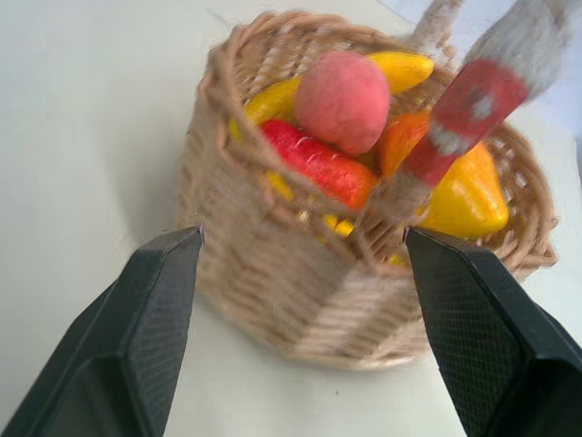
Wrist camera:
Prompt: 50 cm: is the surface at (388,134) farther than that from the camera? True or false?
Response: false

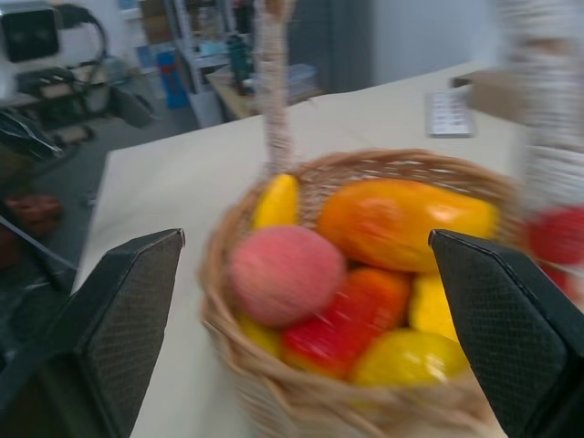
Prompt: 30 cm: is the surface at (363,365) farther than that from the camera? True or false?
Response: false

